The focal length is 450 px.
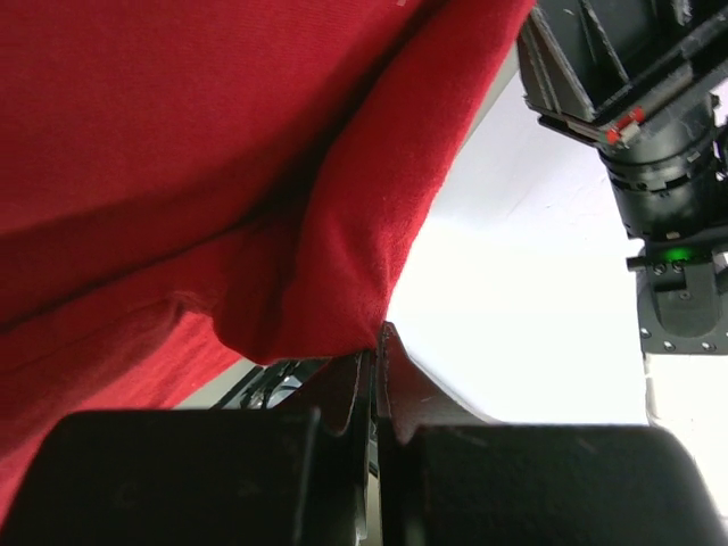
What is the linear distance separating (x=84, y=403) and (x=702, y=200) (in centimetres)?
32.3

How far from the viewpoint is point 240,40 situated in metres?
0.076

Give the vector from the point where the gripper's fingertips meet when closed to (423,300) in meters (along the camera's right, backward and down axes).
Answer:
(0.099, -0.675, 0.031)

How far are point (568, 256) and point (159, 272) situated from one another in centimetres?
62.5

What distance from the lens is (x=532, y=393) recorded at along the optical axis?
2.540ft

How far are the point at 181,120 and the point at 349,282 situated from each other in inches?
2.31

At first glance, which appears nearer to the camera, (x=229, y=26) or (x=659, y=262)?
(x=229, y=26)

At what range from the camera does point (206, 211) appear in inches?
4.09

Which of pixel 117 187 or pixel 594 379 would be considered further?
pixel 594 379

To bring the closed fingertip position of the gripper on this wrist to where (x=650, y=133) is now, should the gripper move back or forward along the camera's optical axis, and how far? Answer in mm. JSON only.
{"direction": "forward", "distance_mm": 63}

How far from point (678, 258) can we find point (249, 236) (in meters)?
0.276

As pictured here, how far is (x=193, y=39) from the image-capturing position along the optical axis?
67 millimetres

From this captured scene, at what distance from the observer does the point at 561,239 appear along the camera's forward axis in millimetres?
621

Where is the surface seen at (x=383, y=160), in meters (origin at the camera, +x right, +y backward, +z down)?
(0.004, -0.126, -0.032)

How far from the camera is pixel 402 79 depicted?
0.132 m

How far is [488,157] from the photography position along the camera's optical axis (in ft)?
1.986

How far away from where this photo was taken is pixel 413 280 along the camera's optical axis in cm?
81.0

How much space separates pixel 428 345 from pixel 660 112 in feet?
2.339

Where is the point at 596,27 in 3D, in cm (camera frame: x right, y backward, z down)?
(10.2, -19.8, -11.1)

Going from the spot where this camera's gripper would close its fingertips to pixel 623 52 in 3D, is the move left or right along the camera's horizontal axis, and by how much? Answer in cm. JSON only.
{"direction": "right", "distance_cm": 11.8}

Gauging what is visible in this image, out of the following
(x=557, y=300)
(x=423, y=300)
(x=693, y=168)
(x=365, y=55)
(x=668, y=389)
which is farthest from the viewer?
(x=423, y=300)

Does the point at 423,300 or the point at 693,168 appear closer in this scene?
the point at 693,168

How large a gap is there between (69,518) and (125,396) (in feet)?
0.407

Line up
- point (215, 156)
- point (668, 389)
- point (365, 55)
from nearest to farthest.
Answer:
point (215, 156) < point (365, 55) < point (668, 389)

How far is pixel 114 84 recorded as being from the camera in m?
0.060

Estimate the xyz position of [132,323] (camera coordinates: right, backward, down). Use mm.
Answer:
(-49, -90, 10)

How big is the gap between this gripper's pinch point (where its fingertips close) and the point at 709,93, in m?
0.213
